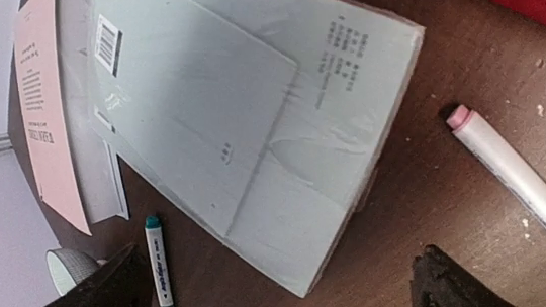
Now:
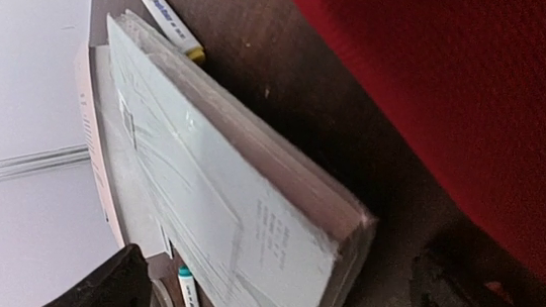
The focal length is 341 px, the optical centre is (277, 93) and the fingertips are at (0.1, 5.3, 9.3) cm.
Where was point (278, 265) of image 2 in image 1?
[345, 86]
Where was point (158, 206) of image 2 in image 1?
[144, 127]
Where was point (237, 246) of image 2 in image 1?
[286, 98]
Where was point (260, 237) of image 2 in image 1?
[326, 65]
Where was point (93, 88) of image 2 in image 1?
[56, 29]
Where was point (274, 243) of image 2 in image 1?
[345, 62]
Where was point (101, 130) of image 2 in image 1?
[61, 73]
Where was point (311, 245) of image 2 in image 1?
[398, 30]
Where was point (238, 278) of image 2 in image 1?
[270, 150]
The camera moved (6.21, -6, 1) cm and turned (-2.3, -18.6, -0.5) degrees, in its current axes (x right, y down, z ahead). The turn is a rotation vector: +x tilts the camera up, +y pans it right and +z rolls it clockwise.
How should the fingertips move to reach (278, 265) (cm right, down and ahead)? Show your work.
Match in image 1: (345, 86)
Lens distortion: large, but it mostly cancels out here
With the camera's turn undone = (345, 86) rotated by (2.3, 18.6, 0.5) degrees = (473, 72)
Disparity in x = 473 - 278 = 195 px
Pixels from centre = 473 - 277 = 196 px
Depth = (focal length · move right - pixels from centre · move ahead) / disparity = (341 · 6.21 - 196 · 1) / 195 = (2117.61 - 196) / 195 = 1921.61 / 195 = 9.9 cm
Right of the camera ≈ 0.0 cm
Down from the camera ≈ 5.4 cm
Offset = (right, down, depth) - fingertips = (0.0, 5.4, 9.9) - (0.1, 5.3, 9.3) = (-0.1, 0.1, 0.6) cm
Between the fingers? yes
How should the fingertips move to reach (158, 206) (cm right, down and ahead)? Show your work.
Match in image 1: (144, 127)
Lens distortion: large, but it mostly cancels out here
With the camera's turn undone = (144, 127) rotated by (2.3, 18.6, 0.5) degrees = (261, 111)
Disparity in x = 261 - 158 = 103 px
Pixels from centre = 261 - 277 = -16 px
Depth = (focal length · move right - pixels from centre · move ahead) / disparity = (341 · 6.21 - (-16) · 1) / 103 = (2117.61 - (-16)) / 103 = 2133.61 / 103 = 20.7 cm
Right of the camera ≈ -7.9 cm
Down from the camera ≈ 7.5 cm
Offset = (right, down, depth) - fingertips = (-7.9, 7.5, 20.7) - (0.1, 5.3, 9.3) = (-8.0, 2.2, 11.4) cm
Between the fingers? no
